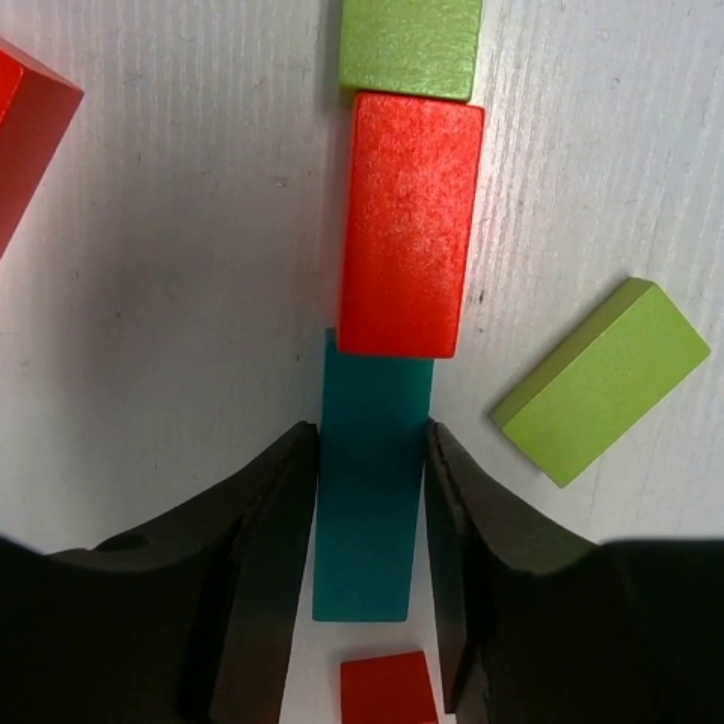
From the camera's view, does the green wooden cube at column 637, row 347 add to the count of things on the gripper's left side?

no

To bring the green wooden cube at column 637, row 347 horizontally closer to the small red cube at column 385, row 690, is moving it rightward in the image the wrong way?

yes

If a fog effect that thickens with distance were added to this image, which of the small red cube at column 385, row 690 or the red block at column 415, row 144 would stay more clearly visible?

the red block

